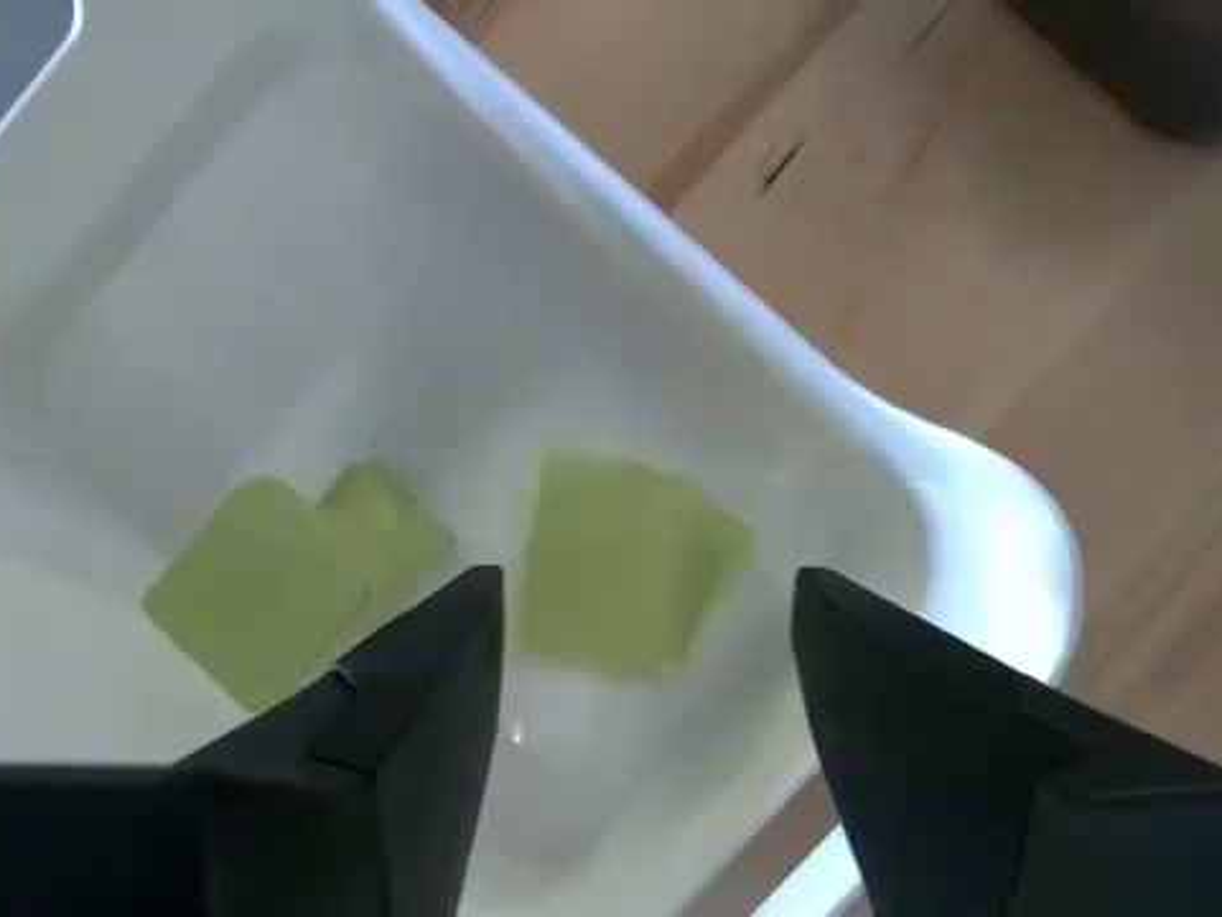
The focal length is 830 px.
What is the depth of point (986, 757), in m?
0.066
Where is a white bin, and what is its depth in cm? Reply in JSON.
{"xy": [283, 263], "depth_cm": 19.3}
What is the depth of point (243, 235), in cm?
19.3
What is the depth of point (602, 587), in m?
0.168
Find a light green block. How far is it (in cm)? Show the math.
Location: (640, 548)
Edge pixels: (525, 550), (725, 589)
Apparent size = √((725 - 525)² + (589 - 550)²) = 204 px
True size ≈ 4.4 cm
Distance = focal length × true size / apparent size = 830 × 4.4 / 204 = 17.9 cm
